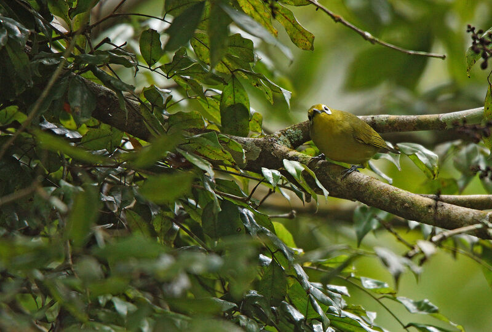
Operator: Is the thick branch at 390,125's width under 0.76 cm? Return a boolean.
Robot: False
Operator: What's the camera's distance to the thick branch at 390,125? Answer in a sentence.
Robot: The picture puts the thick branch at 390,125 at a depth of 89.8 cm.
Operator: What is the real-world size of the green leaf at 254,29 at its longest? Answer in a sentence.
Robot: A ruler laid along the green leaf at 254,29 would read about 7.7 cm.
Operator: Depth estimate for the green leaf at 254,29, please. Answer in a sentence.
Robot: Along the camera's viewing axis, the green leaf at 254,29 is 61.1 cm out.
